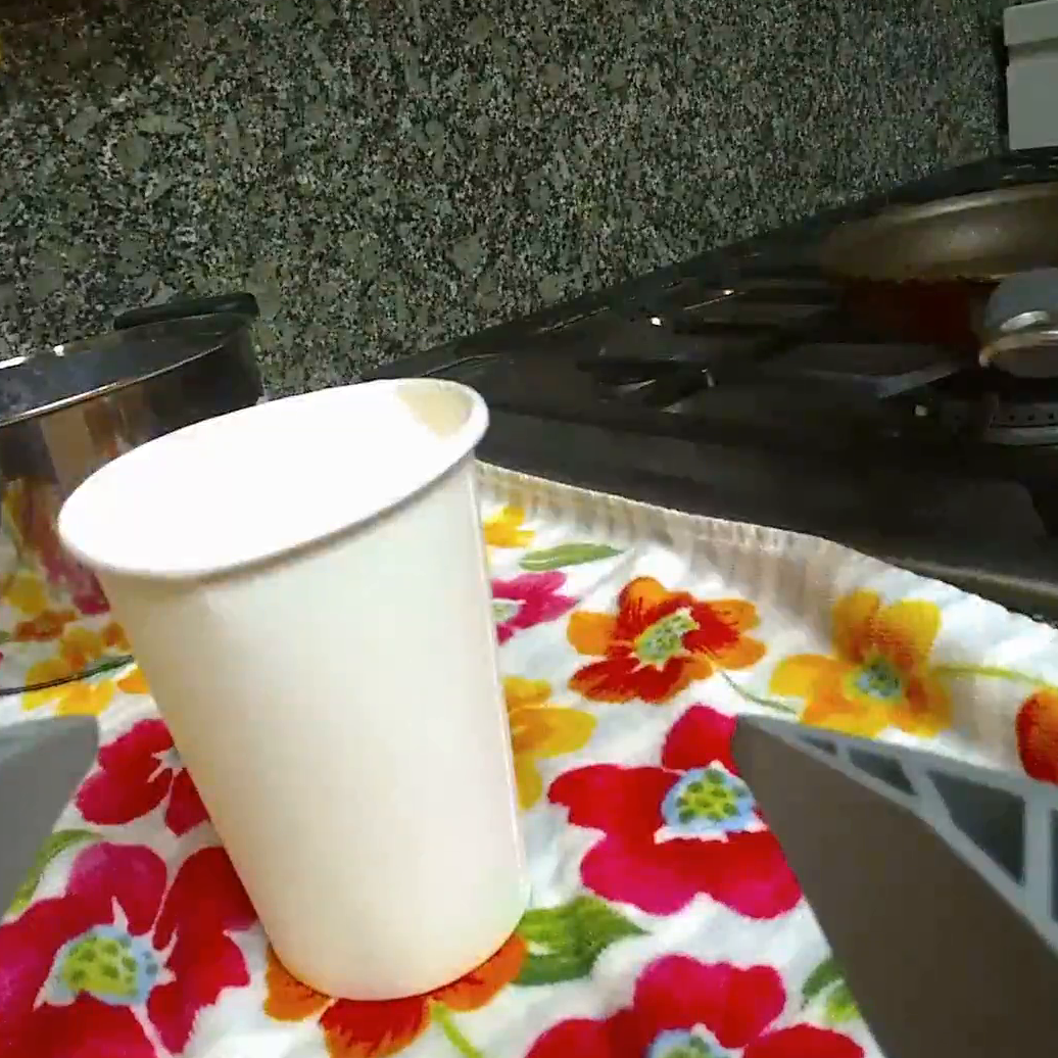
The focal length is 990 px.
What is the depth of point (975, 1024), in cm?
7.0
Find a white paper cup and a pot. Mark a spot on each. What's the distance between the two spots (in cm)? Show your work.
White paper cup: pixel (289, 554), depth ≈ 14.9 cm
Pot: pixel (1024, 279), depth ≈ 31.4 cm
Difference in the image plane ≈ 23.5 cm
Depth difference = 31.4 - 14.9 = 16.5 cm
Distance = √(difference in the image plane² + depth difference²) = √(23.5² + 16.5²) = 28.7 cm
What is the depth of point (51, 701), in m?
0.351
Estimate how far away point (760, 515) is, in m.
0.343
